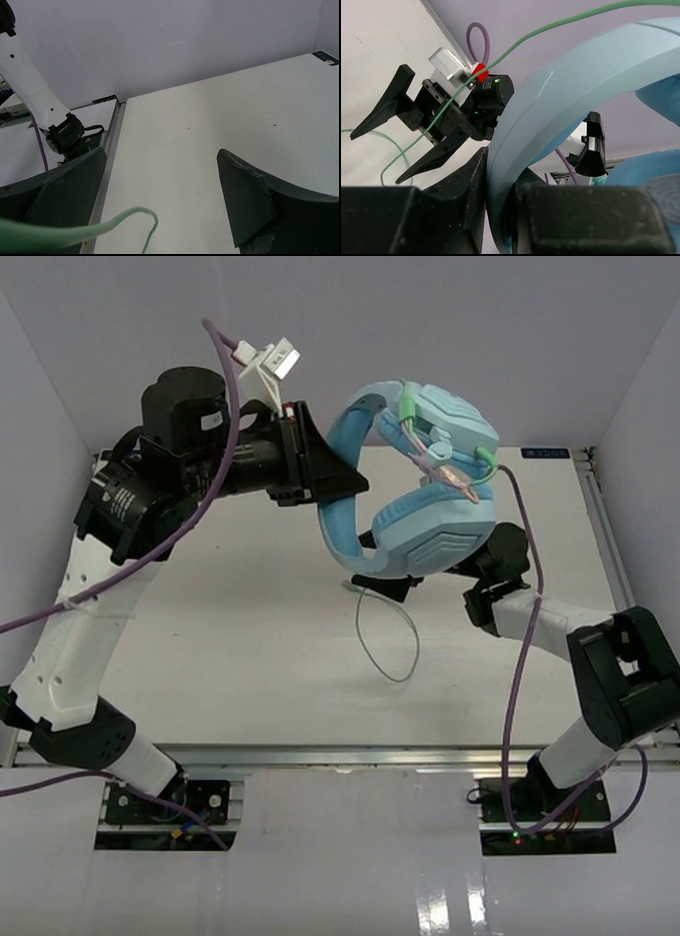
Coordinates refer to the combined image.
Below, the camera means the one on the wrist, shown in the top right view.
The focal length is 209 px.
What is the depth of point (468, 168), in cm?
10.4
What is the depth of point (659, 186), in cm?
16.1
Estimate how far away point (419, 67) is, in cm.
64.5
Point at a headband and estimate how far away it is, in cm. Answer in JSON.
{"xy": [563, 100], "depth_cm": 7.4}
